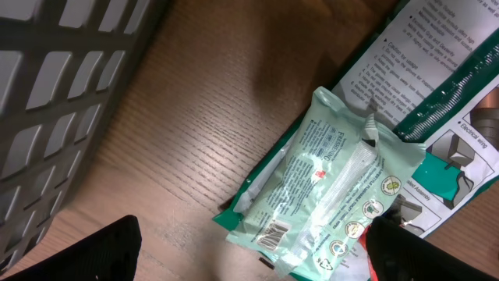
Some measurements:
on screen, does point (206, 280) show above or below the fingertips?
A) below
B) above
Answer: A
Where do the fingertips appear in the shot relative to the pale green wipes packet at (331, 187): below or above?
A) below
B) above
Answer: A
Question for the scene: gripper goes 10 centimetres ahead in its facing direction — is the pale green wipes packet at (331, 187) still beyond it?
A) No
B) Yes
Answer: A
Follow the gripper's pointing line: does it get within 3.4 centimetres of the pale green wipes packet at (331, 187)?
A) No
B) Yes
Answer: A
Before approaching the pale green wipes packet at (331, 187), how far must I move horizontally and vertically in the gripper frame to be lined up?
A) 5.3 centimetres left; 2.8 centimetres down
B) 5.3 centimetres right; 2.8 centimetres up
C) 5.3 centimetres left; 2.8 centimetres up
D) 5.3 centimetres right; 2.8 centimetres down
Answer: D
